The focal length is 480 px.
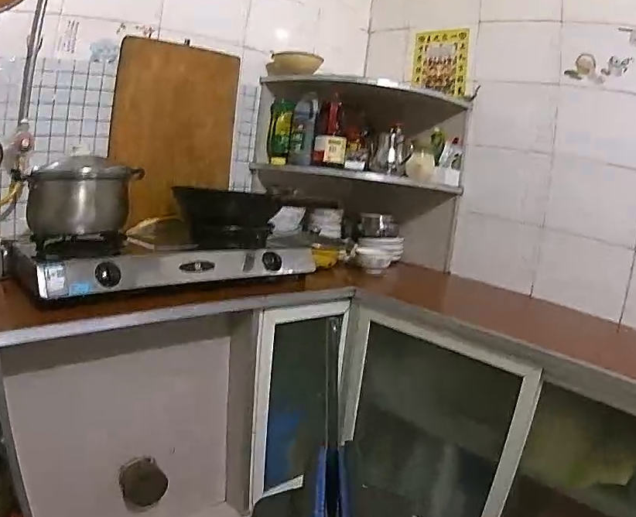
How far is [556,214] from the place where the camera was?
1.426 metres

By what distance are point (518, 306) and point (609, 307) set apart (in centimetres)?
33.0

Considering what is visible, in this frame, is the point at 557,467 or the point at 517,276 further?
the point at 517,276

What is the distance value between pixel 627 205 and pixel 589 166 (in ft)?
0.580

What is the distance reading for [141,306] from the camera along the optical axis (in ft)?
2.903

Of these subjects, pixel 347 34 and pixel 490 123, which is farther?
pixel 347 34

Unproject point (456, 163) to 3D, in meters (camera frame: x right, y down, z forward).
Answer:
(0.492, -0.352, 1.653)

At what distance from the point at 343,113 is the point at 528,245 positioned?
777mm

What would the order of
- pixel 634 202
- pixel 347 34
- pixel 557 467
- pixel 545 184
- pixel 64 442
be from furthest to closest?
1. pixel 347 34
2. pixel 545 184
3. pixel 634 202
4. pixel 557 467
5. pixel 64 442

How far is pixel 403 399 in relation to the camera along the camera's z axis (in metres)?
1.212

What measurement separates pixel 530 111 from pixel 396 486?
1290 millimetres

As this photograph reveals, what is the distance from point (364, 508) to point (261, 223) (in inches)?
46.65

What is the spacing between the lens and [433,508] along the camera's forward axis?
3.705ft

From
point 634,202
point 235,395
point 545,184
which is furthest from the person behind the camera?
point 545,184

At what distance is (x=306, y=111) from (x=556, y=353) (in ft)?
3.789

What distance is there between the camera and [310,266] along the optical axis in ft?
4.109

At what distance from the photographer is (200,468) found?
1.116m

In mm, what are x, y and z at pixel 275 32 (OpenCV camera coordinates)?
(-158, -853, 1644)

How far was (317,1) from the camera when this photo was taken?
174.5 centimetres

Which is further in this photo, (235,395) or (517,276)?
(517,276)

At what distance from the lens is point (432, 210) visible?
1.762 metres

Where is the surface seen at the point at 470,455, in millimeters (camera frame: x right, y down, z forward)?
(377, 473, 1056)

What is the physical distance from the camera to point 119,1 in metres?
1.221
